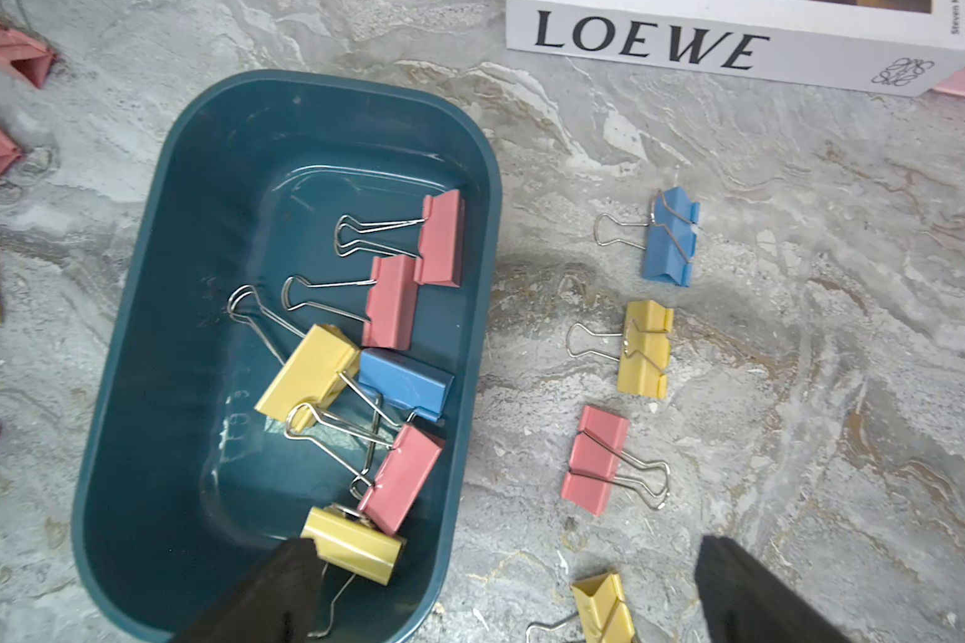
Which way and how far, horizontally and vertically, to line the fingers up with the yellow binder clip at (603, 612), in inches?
1.9 inches to the right, then 5.6 inches down
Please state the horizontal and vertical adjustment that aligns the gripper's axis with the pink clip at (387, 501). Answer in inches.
2.7 inches to the left, then 3.7 inches down
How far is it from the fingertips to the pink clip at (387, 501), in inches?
6.0 inches
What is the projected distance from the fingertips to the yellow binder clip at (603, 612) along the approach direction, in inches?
2.9 inches
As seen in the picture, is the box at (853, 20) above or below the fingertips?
above
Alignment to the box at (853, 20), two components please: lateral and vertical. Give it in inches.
7.6 inches to the right, then 4.9 inches up
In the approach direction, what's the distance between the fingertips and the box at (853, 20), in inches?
8.8 inches
